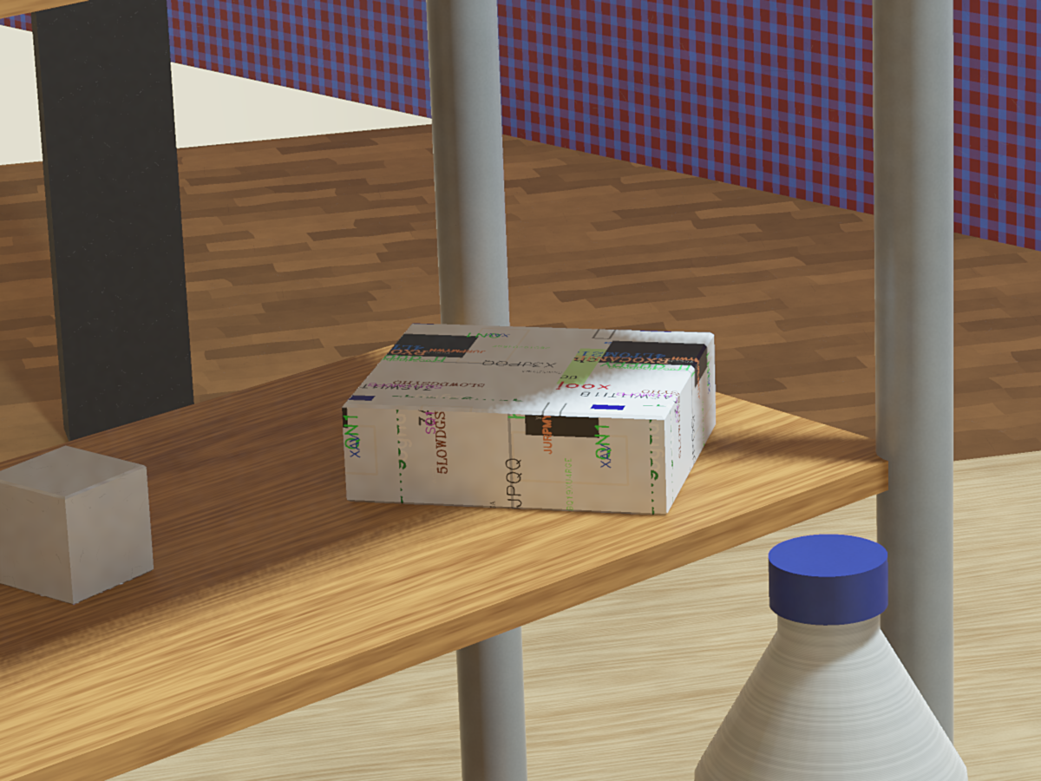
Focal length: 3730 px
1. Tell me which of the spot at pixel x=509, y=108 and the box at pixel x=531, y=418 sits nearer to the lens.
The box at pixel x=531, y=418.
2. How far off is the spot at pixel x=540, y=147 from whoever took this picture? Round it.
About 553 centimetres.
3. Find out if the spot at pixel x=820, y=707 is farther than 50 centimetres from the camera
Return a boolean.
True
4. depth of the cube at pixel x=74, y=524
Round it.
About 94 centimetres.
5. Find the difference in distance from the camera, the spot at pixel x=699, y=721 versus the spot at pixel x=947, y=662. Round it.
About 29 centimetres.
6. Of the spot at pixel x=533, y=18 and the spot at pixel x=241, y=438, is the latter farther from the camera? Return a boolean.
False
